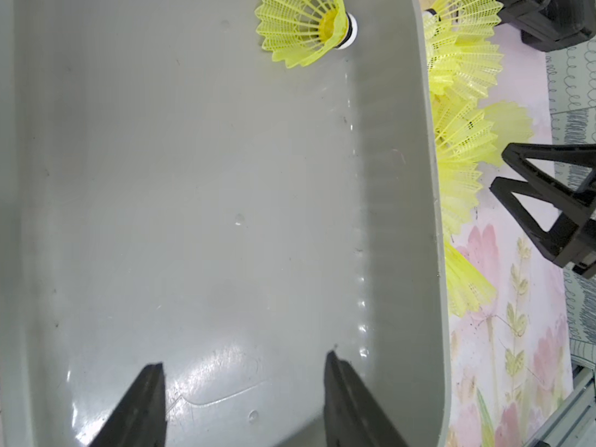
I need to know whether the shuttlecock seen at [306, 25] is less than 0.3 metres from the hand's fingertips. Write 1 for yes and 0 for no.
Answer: 1
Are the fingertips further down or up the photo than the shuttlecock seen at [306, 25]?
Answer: down
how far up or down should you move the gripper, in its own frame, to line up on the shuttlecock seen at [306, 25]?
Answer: 0.062 metres up
